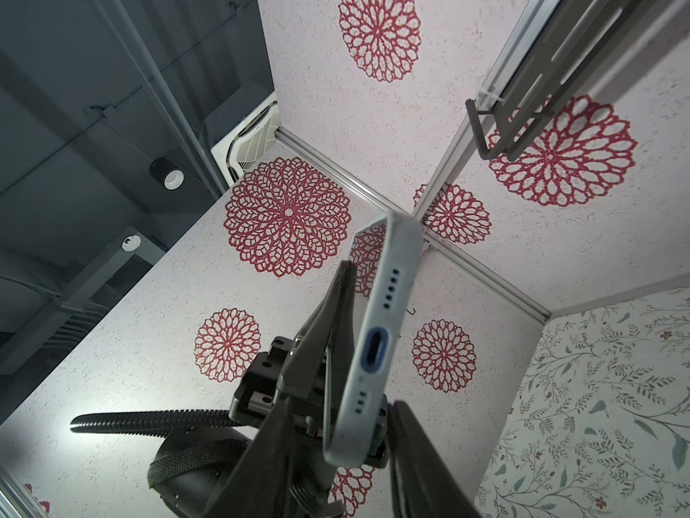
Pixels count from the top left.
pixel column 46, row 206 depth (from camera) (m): 2.30
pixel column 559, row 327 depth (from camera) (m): 0.69
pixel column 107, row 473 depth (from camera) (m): 0.65
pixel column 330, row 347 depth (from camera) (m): 0.18
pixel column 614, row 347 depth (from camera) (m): 0.52
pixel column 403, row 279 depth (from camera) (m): 0.08
